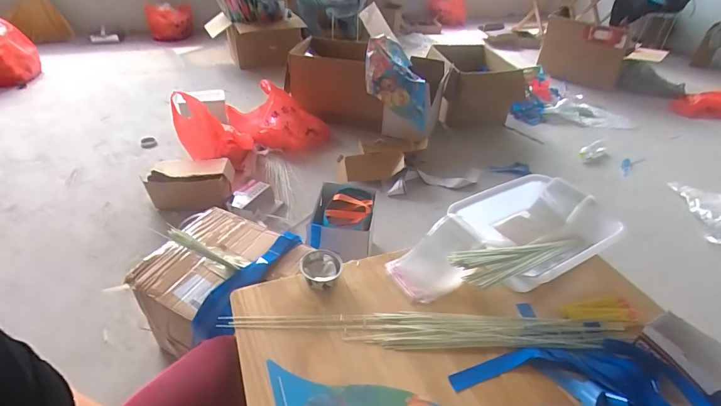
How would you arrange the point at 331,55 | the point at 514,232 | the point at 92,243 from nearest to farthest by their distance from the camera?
the point at 514,232 < the point at 92,243 < the point at 331,55

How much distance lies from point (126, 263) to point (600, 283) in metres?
1.615

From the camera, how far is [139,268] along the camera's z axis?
1.060m

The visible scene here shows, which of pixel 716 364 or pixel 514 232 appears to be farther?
pixel 514 232

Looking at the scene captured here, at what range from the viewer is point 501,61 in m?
2.647

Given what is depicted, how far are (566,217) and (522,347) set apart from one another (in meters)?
0.385

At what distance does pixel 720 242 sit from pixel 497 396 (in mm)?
1771

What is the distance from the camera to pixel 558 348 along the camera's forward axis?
682mm

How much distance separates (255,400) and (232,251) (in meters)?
0.591

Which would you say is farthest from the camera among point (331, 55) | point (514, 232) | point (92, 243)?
point (331, 55)

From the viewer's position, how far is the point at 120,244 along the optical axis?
1.631 meters

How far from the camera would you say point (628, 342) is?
2.257ft

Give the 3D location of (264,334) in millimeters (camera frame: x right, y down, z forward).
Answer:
(-166, 228, 682)

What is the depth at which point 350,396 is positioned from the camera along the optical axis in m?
0.604

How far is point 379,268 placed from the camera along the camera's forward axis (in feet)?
2.722

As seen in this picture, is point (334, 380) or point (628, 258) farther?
point (628, 258)

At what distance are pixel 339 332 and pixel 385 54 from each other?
1.881 metres

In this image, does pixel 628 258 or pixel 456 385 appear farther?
pixel 628 258

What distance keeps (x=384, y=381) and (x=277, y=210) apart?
1.269 m

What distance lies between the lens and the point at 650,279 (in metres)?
1.763

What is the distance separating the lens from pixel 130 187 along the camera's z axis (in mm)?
1836

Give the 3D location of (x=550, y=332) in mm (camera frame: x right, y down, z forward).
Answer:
(341, 232, 704)

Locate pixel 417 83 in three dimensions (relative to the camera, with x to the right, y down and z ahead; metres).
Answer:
(0.311, -0.646, 2.123)
